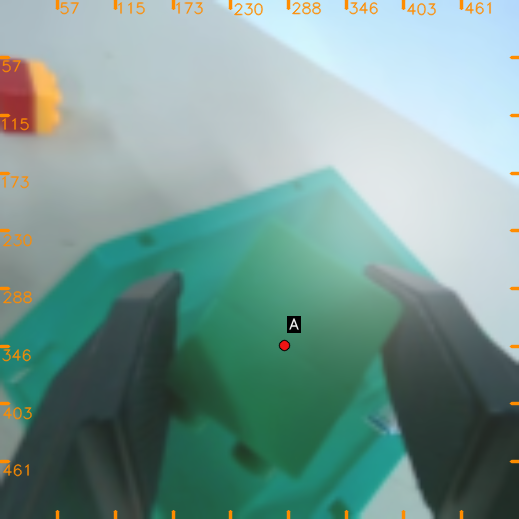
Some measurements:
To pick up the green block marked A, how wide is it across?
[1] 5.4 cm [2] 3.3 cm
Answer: 2
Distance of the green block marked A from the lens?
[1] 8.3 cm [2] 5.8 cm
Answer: 1
